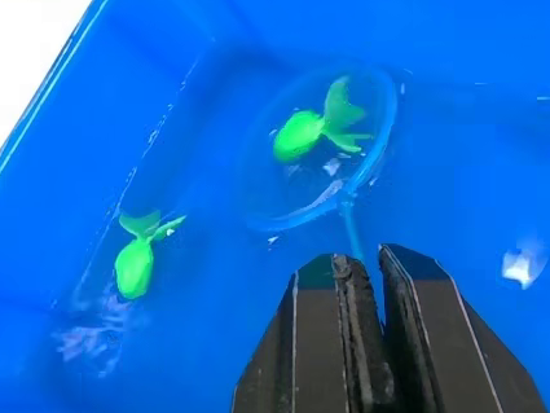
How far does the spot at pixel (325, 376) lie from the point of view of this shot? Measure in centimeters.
6.0 cm
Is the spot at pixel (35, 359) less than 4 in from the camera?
Nope
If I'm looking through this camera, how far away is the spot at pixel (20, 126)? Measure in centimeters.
20.2 cm
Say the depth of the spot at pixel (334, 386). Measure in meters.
0.058 m
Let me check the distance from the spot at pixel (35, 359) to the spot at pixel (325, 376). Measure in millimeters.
192 mm
